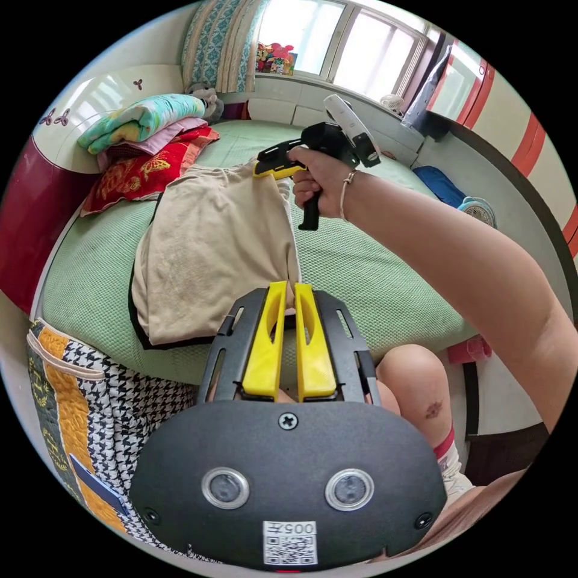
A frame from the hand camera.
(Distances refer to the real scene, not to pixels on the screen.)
Input: Calculate the distance from the spot at [357, 288] to the spot at [221, 294]. Reply in plain English.
Output: Estimated: 11.6 inches.
Input: I need the actual distance from the spot at [247, 241] to the spot at [155, 374], not the on-screen one. Reply in plain English.
Output: Just about 12.8 inches.
Input: What's the camera's distance to the spot at [331, 380]? Reply in plain English.
Output: Close to 2.6 inches.
Input: Are the camera and the spot at [357, 288] less than 20 inches apart?
Output: Yes
